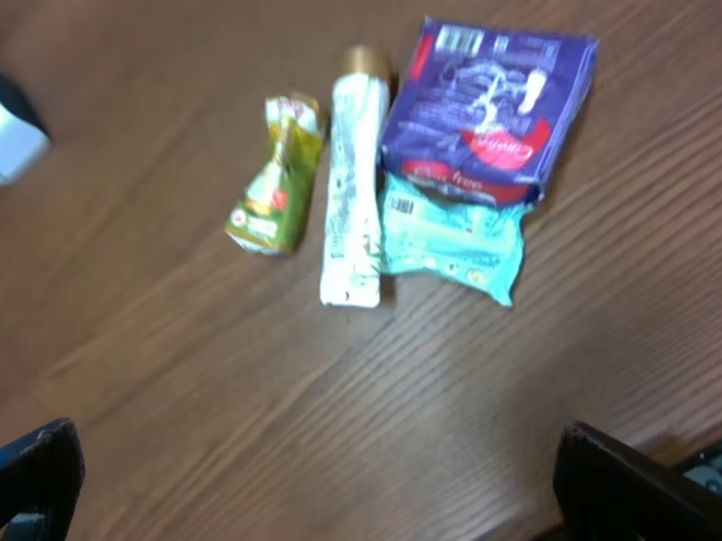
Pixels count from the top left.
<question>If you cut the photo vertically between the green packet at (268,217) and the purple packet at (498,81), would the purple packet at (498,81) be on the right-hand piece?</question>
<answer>yes</answer>
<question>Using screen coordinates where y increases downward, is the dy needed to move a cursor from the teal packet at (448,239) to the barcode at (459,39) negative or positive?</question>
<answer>negative</answer>
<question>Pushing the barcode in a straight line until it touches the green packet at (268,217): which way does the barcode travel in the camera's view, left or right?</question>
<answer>left</answer>
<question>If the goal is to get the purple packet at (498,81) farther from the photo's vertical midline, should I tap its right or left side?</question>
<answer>left</answer>
